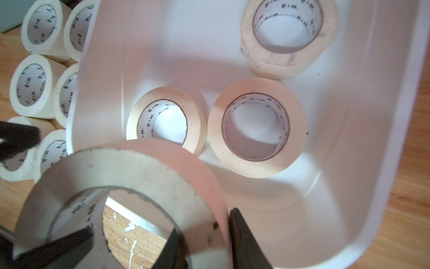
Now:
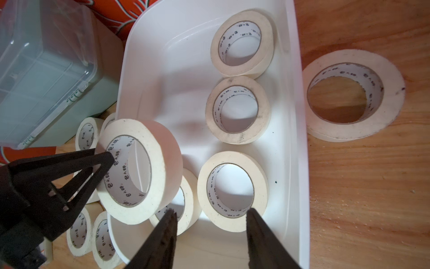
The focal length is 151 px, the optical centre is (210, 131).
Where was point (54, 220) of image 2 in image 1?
moved
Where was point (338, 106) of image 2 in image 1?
out of view
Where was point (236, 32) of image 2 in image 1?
out of view
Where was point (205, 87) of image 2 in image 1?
out of view
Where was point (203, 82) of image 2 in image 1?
out of view
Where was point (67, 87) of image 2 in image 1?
out of view
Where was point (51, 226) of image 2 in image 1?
moved
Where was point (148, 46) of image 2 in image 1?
out of view
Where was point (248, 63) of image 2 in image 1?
out of view
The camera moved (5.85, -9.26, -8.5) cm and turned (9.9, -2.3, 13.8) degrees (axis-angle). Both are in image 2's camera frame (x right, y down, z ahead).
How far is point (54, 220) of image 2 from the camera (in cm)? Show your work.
Same point in image 1: it moved, so can't triangulate
Depth by eye ≈ 14.8 cm
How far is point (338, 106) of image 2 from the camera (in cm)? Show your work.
Same point in image 1: out of view, so can't triangulate
Depth by eye ≈ 23.1 cm
